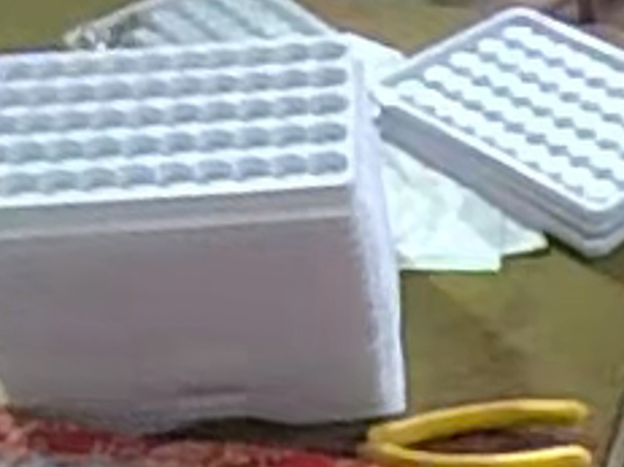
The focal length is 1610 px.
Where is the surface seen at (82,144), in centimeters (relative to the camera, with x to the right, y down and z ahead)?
(-7.0, -2.7, 50.0)

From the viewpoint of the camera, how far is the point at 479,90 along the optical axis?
64.1cm

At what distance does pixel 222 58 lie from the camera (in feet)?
1.740

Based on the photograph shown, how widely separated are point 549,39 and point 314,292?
0.226m

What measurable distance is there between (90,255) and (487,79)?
0.227 meters

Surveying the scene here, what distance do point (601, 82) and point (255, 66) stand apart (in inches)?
7.07

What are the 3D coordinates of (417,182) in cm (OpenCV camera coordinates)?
(4.1, -2.0, 62.4)

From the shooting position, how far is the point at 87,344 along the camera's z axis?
0.503m

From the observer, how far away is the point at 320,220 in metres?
0.473

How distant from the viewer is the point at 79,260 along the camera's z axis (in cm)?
48.1

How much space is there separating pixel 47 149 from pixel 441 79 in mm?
201

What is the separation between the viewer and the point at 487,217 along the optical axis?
60.2 cm

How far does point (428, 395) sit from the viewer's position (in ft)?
1.808

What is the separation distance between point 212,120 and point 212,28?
0.232 metres

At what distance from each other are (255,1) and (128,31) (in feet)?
0.195

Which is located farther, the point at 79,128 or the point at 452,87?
the point at 452,87

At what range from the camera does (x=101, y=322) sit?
49.8 centimetres

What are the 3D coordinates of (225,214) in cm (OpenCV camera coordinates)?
(-2.5, -0.6, 47.1)

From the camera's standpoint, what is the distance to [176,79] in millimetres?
521

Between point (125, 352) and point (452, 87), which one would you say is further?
point (452, 87)

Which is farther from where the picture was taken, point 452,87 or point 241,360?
point 452,87
